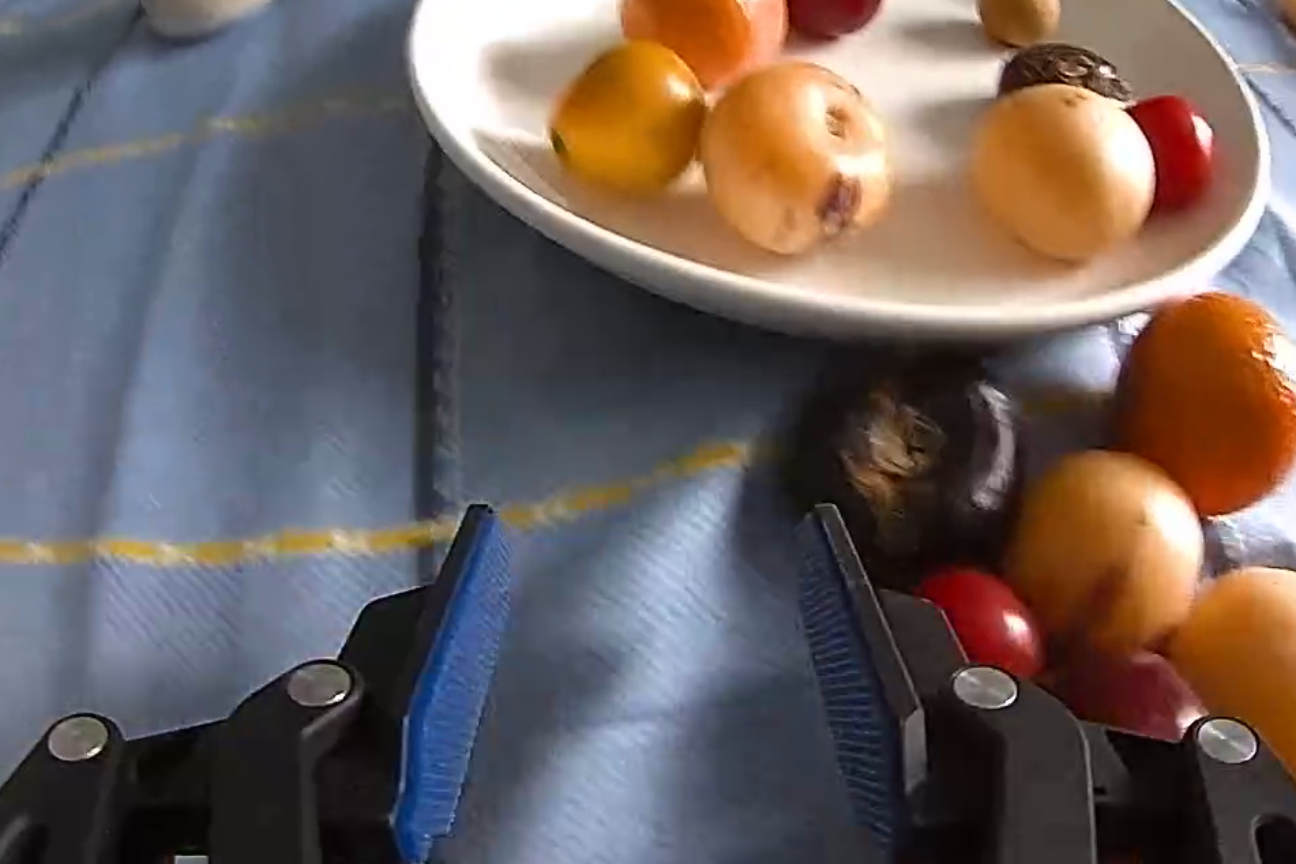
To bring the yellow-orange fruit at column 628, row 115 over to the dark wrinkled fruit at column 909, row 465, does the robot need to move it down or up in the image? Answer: down
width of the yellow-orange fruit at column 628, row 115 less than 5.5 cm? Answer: yes
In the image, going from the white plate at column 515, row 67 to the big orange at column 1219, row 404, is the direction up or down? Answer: down
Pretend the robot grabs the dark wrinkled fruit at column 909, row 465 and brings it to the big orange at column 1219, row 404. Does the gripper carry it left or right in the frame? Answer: right
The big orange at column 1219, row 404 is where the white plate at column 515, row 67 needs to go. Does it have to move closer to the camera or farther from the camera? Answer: closer
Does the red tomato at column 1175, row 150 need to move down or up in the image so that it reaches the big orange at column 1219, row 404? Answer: down
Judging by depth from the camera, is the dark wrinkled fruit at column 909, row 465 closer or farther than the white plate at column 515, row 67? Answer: closer
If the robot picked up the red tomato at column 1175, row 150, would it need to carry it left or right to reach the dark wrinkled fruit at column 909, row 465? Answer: left
